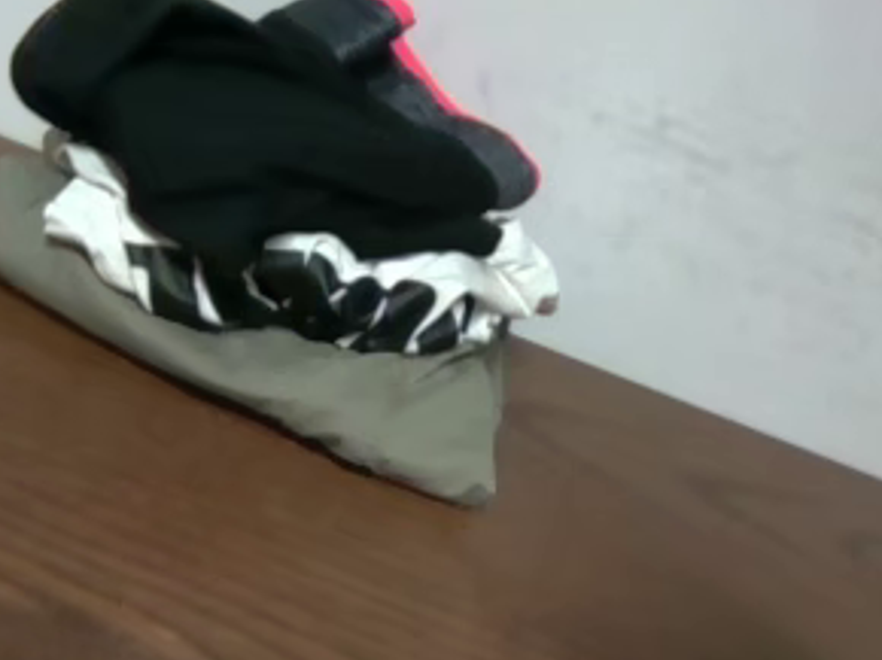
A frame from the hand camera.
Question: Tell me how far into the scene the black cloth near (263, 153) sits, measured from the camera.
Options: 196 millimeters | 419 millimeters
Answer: 419 millimeters

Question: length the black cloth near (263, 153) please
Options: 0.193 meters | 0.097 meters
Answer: 0.193 meters

